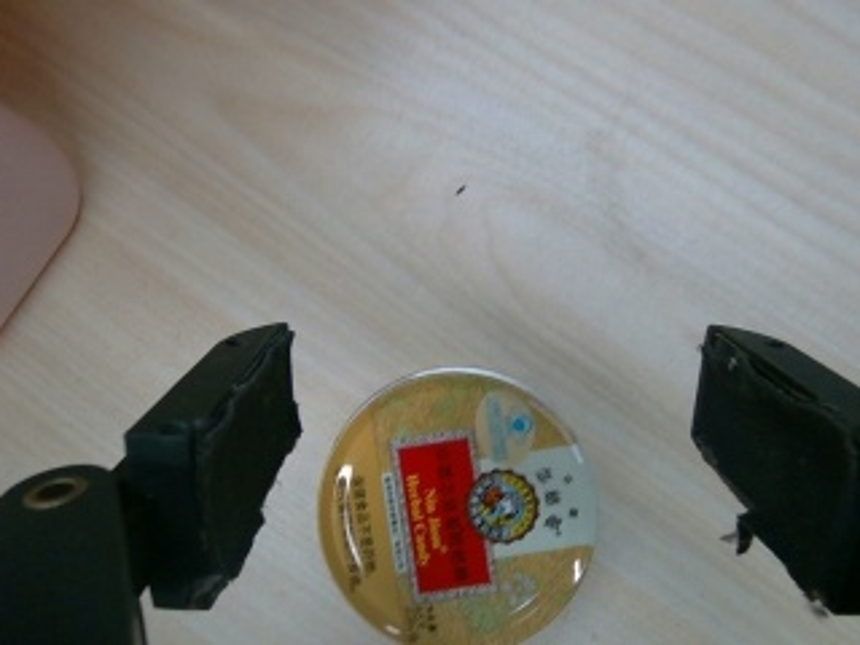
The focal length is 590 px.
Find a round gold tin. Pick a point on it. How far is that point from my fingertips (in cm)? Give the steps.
Where the fingertips would meet: pixel (488, 355), depth ≈ 11.2 cm
Round gold tin: pixel (463, 501), depth ≈ 14.2 cm
Ahead = object depth - fingertip depth = 14.2 - 11.2 = 3.0 cm
Right of the fingertips ≈ -0.4 cm
Down from the fingertips ≈ 3.7 cm
Straight-line distance = sqrt(ahead^2 + right^2 + down^2) = sqrt(3.0^2 + (-0.4)^2 + 3.7^2) = 4.8 cm
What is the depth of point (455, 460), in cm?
14.3
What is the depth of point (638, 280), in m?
0.170
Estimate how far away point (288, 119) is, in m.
0.177
